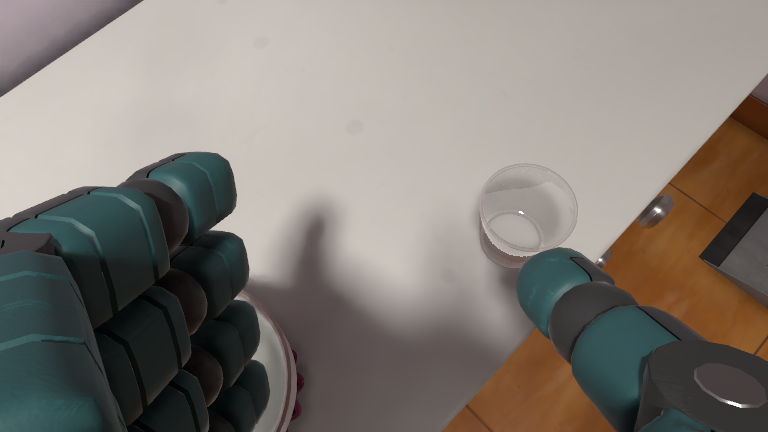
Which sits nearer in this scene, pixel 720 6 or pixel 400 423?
pixel 400 423

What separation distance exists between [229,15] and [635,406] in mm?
405

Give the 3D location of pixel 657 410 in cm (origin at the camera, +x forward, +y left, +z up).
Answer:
(10.3, -6.0, -4.3)

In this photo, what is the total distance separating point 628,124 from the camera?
32.7 cm

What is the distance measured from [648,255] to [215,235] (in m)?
1.21

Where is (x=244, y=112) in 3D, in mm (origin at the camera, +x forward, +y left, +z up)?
(357, 106, 79)

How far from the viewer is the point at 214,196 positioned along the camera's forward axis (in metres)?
0.14

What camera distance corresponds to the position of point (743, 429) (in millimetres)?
91

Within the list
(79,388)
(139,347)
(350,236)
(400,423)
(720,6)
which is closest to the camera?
(79,388)

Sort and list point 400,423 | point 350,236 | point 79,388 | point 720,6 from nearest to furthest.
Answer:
point 79,388, point 400,423, point 350,236, point 720,6

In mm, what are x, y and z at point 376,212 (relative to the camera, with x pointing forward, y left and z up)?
(316, 5, 2)

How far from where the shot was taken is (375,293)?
11.61 inches

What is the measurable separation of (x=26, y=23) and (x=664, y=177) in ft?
1.61

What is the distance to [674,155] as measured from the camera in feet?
1.03

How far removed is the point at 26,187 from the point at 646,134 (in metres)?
0.45

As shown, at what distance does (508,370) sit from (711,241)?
59.8cm

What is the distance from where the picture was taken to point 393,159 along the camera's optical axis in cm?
33.1

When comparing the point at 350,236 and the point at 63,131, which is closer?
the point at 350,236

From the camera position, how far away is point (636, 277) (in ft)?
3.69

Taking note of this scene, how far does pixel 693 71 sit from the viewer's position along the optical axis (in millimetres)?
339

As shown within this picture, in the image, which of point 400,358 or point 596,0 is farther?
point 596,0

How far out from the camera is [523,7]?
37.5 cm

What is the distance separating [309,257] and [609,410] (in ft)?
0.71
